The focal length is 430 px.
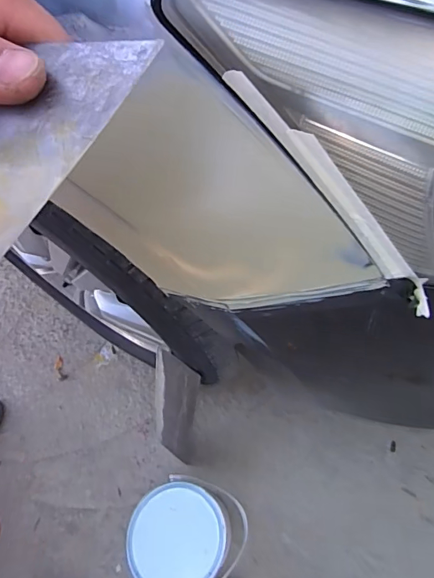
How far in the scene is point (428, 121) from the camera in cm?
24.7

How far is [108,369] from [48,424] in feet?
0.529

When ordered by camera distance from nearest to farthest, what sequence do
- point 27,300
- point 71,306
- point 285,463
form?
point 285,463
point 71,306
point 27,300

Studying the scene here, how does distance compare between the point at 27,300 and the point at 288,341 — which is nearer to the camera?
the point at 288,341

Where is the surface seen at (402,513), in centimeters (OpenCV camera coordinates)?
(35.3, 42.0, 84.0)

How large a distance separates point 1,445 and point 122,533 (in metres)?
0.313

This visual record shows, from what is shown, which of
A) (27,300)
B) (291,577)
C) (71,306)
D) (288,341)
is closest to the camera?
(288,341)

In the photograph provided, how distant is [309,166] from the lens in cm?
28.6

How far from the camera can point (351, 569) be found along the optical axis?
80.1 cm

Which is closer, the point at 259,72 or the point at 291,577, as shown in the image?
the point at 259,72

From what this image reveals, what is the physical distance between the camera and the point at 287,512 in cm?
85.0

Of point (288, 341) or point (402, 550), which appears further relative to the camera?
point (402, 550)

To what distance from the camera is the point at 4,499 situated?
2.975ft

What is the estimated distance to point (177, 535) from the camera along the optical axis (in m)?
0.710

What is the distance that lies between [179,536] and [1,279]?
75.2 cm

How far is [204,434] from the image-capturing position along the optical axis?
3.089 feet

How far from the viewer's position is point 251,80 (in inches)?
10.38

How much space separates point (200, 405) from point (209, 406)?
20 mm

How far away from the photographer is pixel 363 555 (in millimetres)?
809

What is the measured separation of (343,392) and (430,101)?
0.418 meters

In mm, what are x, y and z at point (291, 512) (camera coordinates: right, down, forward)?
(144, 417, 849)

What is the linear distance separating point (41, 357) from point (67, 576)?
0.430 meters

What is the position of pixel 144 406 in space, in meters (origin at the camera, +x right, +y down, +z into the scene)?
(-0.153, 0.249, 0.970)
